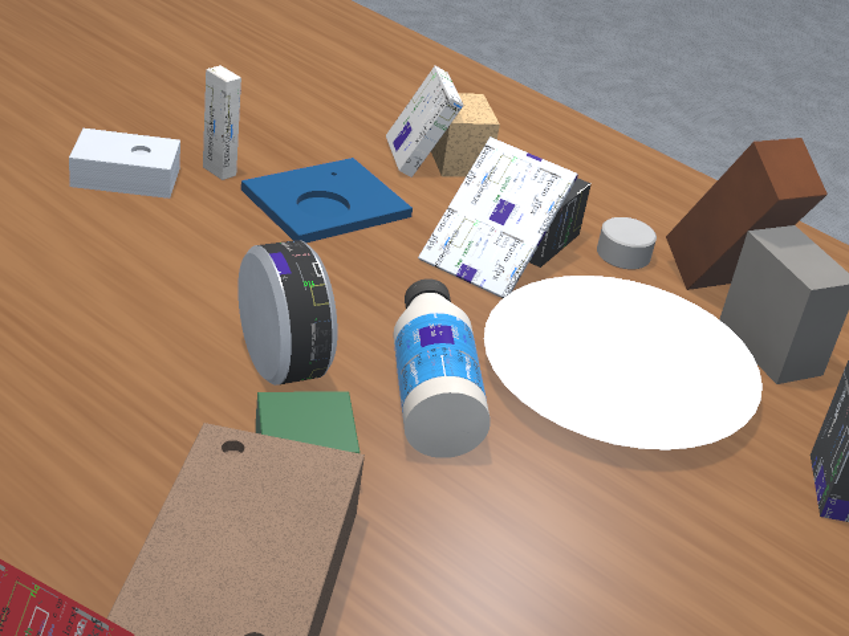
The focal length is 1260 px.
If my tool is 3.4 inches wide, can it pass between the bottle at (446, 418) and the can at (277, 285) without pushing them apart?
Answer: no
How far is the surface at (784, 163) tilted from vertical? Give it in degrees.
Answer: roughly 62°
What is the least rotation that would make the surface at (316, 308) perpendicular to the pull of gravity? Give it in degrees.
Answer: roughly 52°
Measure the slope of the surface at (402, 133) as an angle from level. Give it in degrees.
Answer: roughly 63°
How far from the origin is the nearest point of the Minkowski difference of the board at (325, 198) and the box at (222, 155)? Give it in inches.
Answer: roughly 0.7 inches
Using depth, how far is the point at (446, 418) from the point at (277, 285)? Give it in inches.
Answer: roughly 4.8 inches
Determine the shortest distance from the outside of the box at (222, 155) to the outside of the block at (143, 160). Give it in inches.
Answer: roughly 0.7 inches
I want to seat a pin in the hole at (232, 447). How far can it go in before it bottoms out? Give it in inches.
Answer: roughly 0.3 inches
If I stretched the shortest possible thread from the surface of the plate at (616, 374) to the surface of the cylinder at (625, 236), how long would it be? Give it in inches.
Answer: roughly 1.6 inches
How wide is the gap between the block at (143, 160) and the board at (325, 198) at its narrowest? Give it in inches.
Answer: roughly 1.9 inches
